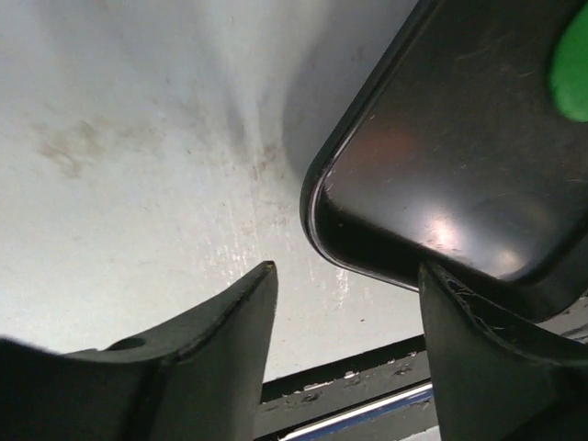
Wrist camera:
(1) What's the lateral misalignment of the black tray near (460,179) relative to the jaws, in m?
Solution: Right 0.060 m
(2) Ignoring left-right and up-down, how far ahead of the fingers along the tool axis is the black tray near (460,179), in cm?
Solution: About 7.0 cm
